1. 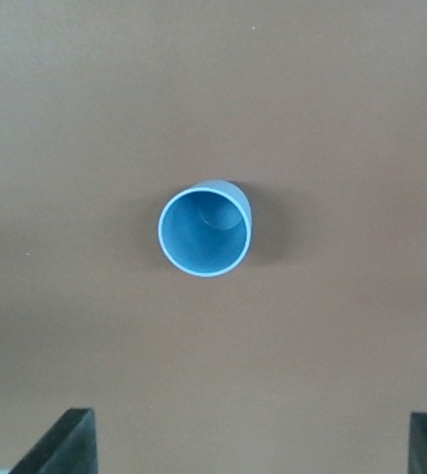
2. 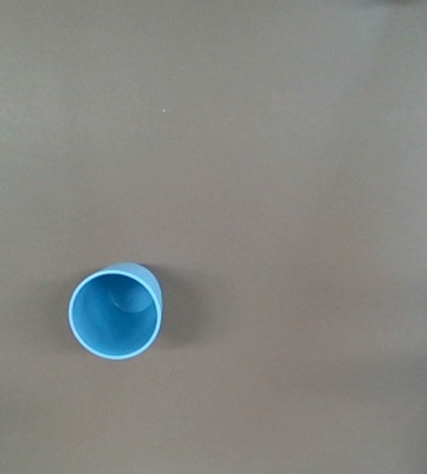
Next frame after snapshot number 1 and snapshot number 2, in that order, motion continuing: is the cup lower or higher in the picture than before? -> lower
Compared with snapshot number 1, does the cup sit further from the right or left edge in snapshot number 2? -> right
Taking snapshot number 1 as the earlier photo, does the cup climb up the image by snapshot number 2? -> no
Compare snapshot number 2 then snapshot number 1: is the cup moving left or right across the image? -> right
